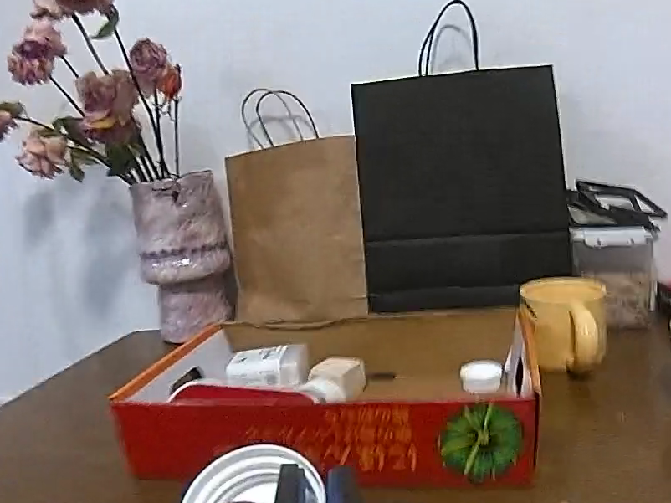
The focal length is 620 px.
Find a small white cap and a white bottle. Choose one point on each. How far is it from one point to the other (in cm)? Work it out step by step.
Small white cap: at (483, 374), depth ≈ 58.8 cm
White bottle: at (268, 366), depth ≈ 61.9 cm
Offset across the image ≈ 20.9 cm
Depth offset = 61.9 − 58.8 = 3.1 cm
Distance = √(offset across the image² + depth offset²) = √(20.9² + 3.1²) = 21.1 cm
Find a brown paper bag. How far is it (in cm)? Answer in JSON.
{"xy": [297, 232], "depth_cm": 84.4}
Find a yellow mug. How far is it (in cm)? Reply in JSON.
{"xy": [565, 324], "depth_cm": 59.1}
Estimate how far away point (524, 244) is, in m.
0.710
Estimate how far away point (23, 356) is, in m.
1.169
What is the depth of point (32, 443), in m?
0.600
